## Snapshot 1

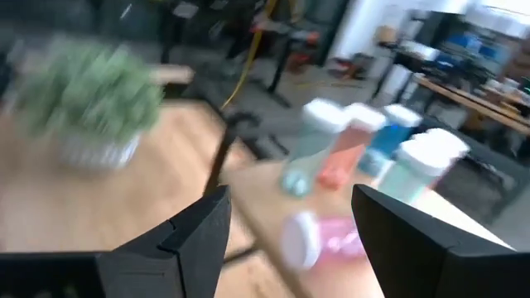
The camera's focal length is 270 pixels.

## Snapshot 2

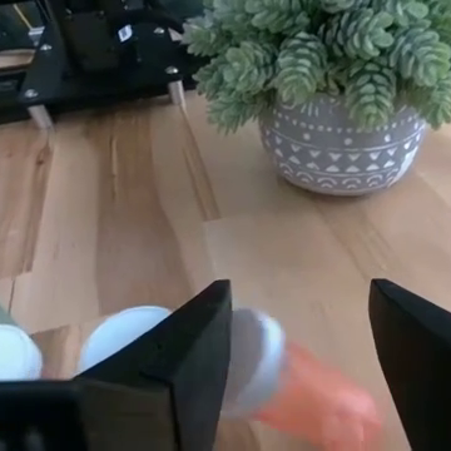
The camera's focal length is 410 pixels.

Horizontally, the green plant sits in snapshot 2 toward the right.
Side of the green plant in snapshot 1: left.
